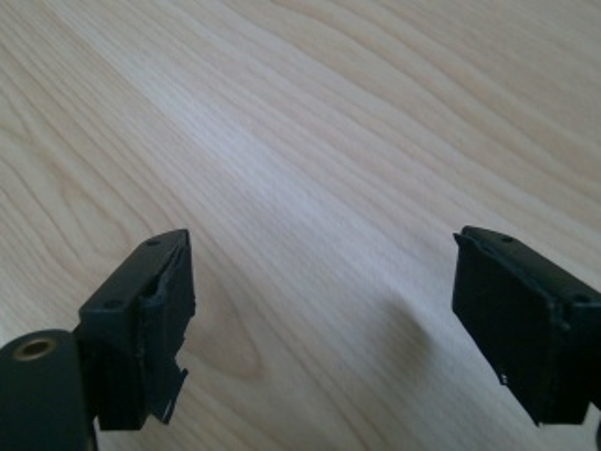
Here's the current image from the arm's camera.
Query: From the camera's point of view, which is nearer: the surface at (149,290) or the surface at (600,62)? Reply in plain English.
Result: It looks like the surface at (149,290) is nearer.
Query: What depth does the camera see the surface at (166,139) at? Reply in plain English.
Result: It's roughly 134 millimeters from the lens.
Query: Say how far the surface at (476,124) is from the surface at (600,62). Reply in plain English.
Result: ~71 millimeters
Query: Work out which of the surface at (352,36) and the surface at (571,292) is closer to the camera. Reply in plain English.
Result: The surface at (571,292) sits closer.
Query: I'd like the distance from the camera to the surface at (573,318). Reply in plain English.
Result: Around 63 millimeters.
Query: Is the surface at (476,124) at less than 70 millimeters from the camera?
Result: No
